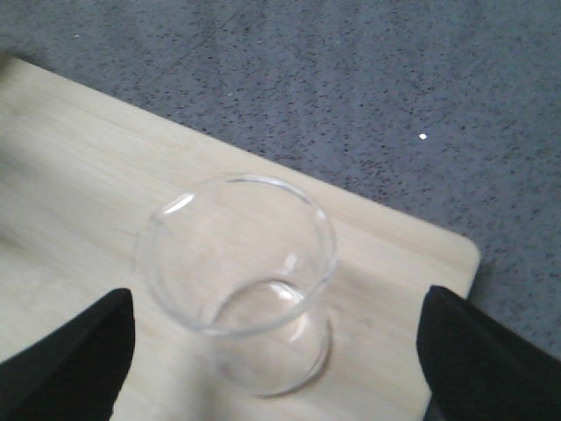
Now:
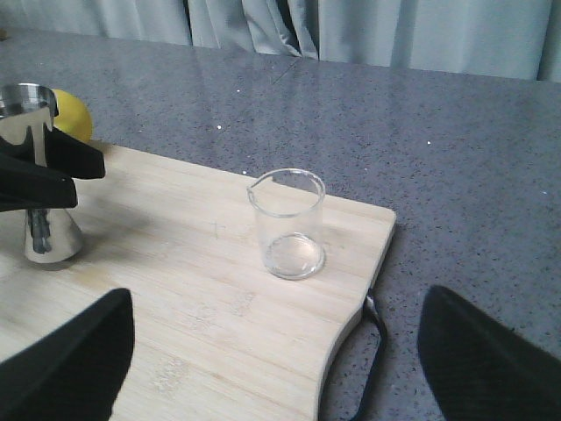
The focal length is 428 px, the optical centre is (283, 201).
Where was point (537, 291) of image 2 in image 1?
out of view
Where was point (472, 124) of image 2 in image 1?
out of view
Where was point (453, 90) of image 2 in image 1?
out of view
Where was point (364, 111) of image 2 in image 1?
[427, 28]
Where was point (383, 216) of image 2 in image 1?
[455, 256]
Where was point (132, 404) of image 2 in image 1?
out of view
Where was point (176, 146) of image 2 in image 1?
[123, 67]
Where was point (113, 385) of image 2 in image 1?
on the gripper
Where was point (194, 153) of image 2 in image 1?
[147, 80]
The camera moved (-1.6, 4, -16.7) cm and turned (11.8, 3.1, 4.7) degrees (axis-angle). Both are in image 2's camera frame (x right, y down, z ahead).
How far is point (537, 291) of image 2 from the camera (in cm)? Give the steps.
Same point in image 1: out of view, so can't triangulate
Estimated depth ≈ 29.4 cm
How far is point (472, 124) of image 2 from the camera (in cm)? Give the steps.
Same point in image 1: out of view, so can't triangulate
Estimated depth ≈ 47.3 cm
